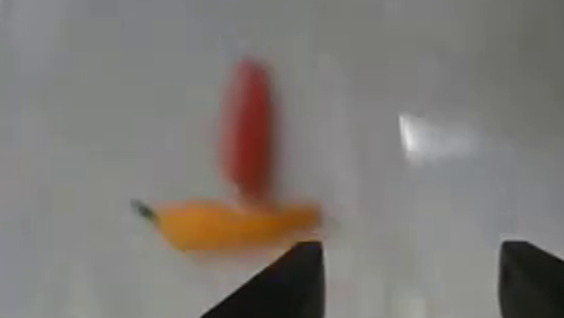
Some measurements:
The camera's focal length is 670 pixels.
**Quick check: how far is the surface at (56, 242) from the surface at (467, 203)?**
15.5 cm

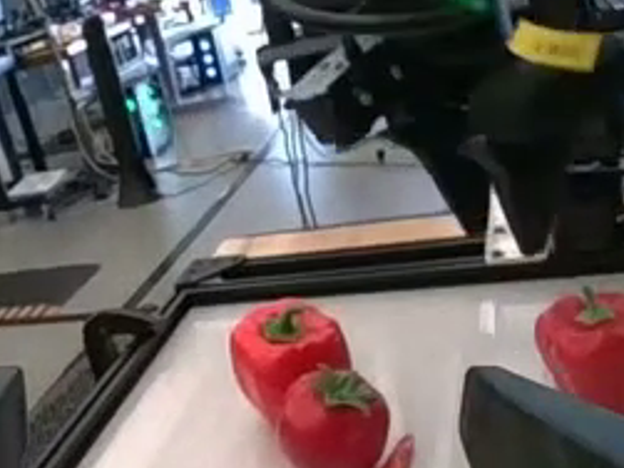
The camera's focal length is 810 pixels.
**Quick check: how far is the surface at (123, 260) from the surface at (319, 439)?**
306.7 cm

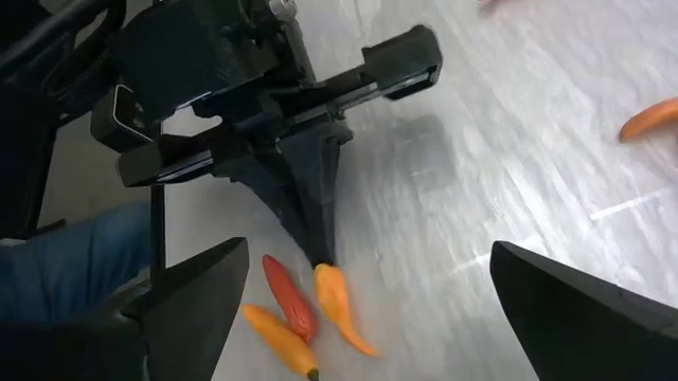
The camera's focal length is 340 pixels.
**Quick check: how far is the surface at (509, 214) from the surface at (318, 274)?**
10.6 cm

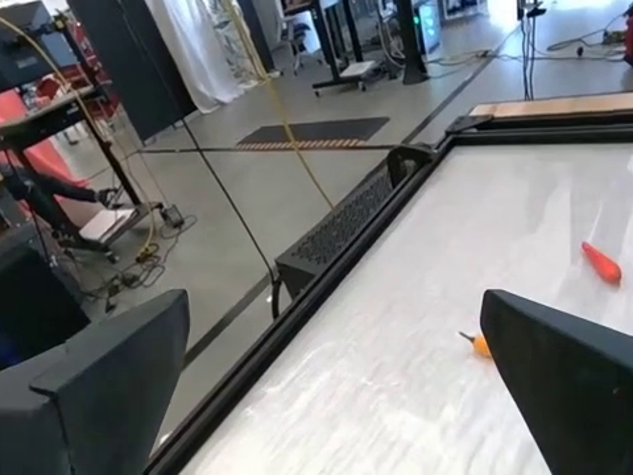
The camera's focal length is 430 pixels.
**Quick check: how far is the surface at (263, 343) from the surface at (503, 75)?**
349.9 cm

